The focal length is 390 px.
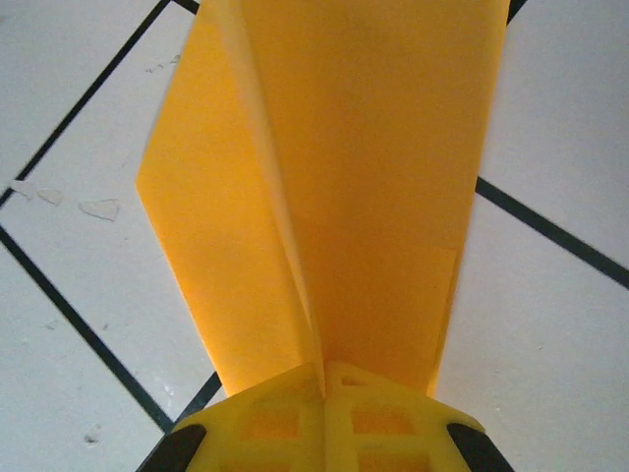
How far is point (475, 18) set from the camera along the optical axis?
104mm

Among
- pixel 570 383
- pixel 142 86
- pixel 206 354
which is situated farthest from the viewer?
pixel 142 86

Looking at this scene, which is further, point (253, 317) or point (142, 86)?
point (142, 86)

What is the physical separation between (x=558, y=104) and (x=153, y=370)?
12.8 centimetres

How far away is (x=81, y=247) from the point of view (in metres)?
0.121

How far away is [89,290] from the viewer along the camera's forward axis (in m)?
0.117

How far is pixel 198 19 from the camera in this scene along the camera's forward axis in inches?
5.05

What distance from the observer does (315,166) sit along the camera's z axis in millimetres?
107

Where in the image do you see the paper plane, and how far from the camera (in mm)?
(344,177), 105 mm

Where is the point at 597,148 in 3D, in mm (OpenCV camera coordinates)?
(69, -22, 93)

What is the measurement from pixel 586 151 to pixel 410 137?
0.042 m

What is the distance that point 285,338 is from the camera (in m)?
0.101

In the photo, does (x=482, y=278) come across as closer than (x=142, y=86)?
Yes

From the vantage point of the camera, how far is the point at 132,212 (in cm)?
12.0

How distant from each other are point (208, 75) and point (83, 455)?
11.8cm

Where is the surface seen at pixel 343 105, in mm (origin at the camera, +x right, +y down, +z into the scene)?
(8, -38, 108)

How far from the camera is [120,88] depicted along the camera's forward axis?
0.131 m

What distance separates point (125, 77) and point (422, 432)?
13.7 centimetres
